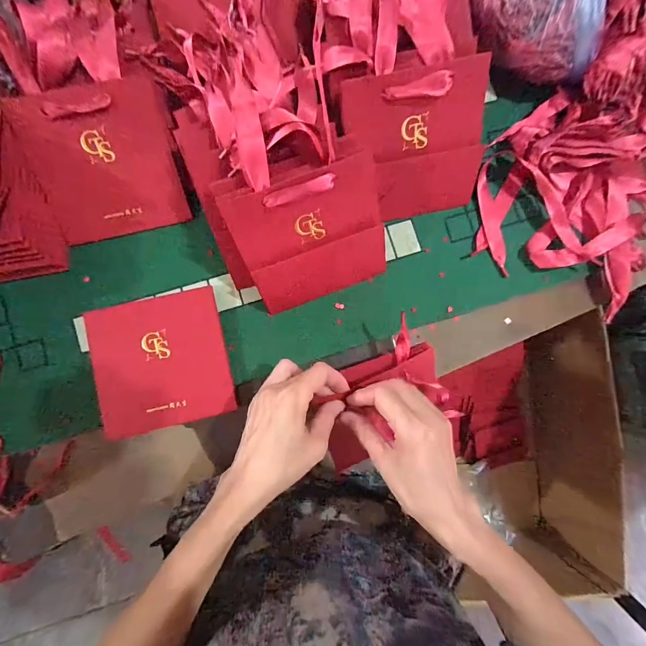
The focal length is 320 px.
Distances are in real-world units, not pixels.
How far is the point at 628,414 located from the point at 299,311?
3.197 feet

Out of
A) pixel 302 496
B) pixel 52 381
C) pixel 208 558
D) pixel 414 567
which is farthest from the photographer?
pixel 302 496

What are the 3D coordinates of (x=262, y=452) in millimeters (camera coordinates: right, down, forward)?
(-49, 103, 258)

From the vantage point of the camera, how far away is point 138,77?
0.323 m

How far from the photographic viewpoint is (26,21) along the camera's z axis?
284 mm

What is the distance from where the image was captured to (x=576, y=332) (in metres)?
0.728

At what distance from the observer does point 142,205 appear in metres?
0.358

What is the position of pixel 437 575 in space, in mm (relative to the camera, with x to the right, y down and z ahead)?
(121, 267, 341)

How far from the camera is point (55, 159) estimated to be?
1.057ft

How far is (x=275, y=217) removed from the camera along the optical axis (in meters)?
0.291

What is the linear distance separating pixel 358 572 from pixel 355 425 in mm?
138

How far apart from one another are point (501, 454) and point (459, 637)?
2.191ft

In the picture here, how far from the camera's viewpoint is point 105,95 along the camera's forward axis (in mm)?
320

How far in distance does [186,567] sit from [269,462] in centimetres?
10.3

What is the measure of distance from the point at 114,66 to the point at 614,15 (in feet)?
1.671

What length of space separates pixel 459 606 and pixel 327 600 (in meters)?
0.157

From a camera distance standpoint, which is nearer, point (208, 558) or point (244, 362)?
point (208, 558)

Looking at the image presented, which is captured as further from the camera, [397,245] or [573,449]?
[573,449]

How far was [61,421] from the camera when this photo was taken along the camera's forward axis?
1.166ft

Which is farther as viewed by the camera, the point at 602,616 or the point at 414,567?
the point at 602,616

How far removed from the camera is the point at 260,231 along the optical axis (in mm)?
296

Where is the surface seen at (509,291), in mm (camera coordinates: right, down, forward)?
(218, -37, 378)

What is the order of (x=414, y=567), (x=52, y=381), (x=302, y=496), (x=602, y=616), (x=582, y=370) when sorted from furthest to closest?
(x=602, y=616)
(x=582, y=370)
(x=302, y=496)
(x=52, y=381)
(x=414, y=567)
